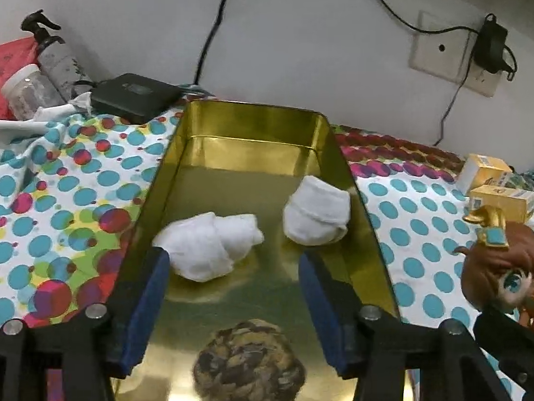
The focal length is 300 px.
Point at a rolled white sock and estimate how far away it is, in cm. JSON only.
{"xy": [211, 244], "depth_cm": 18.6}
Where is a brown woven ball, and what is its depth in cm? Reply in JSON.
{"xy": [247, 369], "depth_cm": 11.2}
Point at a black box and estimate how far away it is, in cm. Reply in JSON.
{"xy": [135, 94], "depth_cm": 39.6}
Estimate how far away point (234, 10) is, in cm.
36.9
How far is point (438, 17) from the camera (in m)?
0.297
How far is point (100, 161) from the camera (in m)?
0.309
